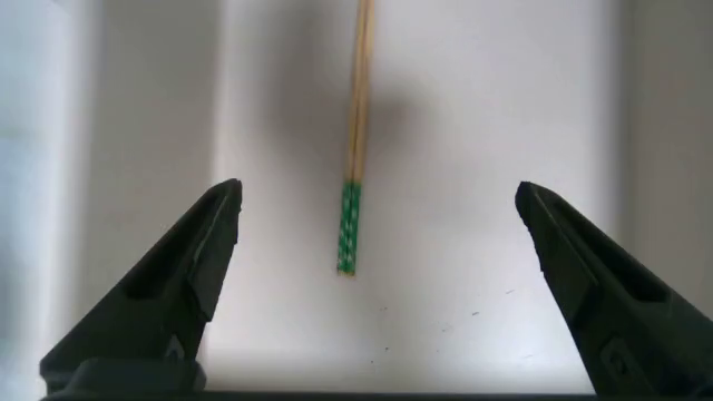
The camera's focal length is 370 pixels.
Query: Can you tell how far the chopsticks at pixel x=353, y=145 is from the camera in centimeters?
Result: 30.3 cm.
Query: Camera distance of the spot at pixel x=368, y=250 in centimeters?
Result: 31.3 cm.
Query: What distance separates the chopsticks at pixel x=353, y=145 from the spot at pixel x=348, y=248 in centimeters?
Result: 8.6 cm.
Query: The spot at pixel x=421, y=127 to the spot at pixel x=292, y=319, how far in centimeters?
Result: 19.8 cm.
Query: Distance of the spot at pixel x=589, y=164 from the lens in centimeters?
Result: 28.9 cm.
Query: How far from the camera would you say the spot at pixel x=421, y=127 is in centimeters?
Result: 30.3 cm.
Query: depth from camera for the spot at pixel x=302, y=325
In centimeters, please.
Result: 31.9 cm.
